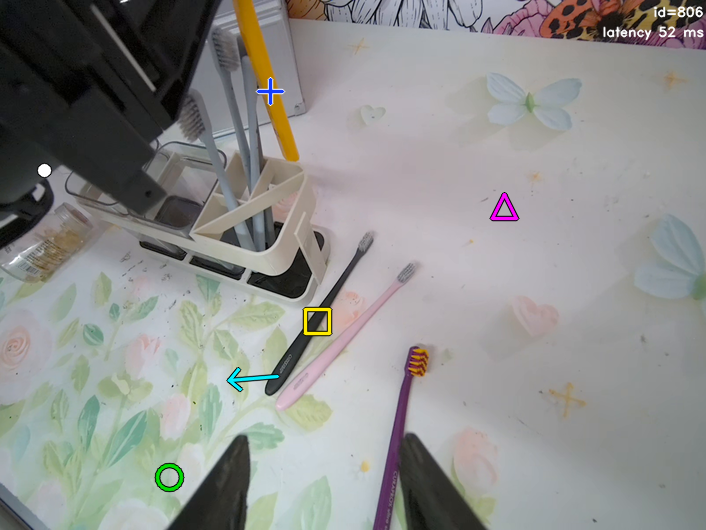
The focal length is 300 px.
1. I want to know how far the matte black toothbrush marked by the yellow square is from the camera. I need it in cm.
29.6
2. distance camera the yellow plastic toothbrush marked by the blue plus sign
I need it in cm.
16.7
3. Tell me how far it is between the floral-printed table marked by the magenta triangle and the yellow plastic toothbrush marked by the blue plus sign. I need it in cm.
27.2
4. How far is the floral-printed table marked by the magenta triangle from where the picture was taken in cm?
34.0
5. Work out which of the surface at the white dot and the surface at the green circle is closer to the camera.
surface at the white dot
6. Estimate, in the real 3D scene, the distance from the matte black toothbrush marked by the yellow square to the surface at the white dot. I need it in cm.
23.1
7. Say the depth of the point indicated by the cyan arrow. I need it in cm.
28.1
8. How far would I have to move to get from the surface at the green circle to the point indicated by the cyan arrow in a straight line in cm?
9.2
